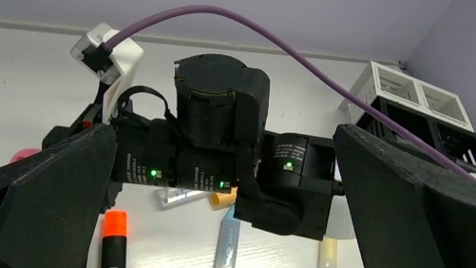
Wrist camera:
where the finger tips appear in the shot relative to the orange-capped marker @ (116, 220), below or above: above
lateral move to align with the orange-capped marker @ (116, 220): 5.4 in left
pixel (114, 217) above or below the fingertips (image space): below
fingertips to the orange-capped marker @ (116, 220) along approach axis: 2.9 in
